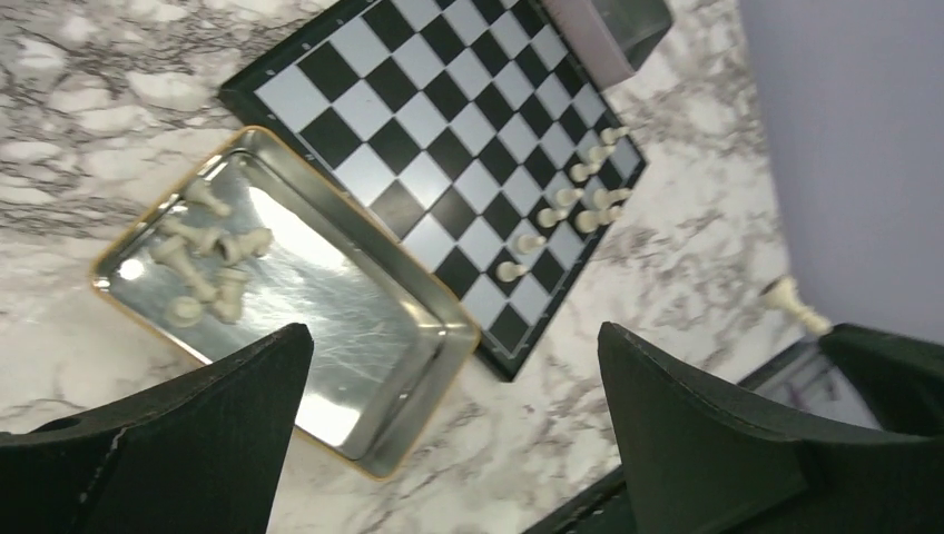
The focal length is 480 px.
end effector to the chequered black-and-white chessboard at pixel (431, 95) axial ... 24.9 cm
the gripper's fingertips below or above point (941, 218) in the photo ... Below
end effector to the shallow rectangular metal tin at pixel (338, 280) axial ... 12.2 cm
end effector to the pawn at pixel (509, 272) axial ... 16.2 cm
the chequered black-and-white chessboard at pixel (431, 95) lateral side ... Left
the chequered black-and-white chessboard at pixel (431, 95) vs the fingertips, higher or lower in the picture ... Higher
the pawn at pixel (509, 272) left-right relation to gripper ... Right
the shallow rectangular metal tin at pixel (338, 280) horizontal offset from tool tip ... Left 8.4 cm
